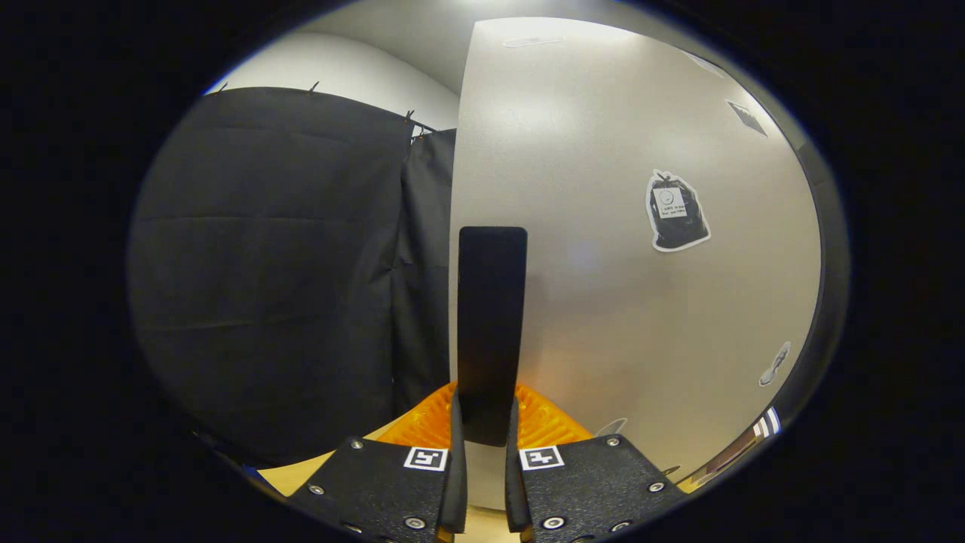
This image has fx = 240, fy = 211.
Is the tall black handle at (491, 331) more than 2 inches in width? No
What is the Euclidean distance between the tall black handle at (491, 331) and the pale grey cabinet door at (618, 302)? About 3 inches
